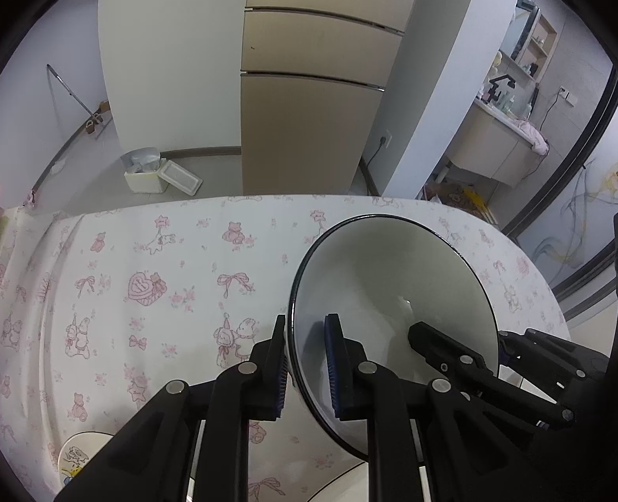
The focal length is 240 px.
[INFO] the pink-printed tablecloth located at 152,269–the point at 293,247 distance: 15.6 centimeters.
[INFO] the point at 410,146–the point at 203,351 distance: 120.3 centimeters.
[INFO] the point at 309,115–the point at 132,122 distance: 119.3 centimeters.
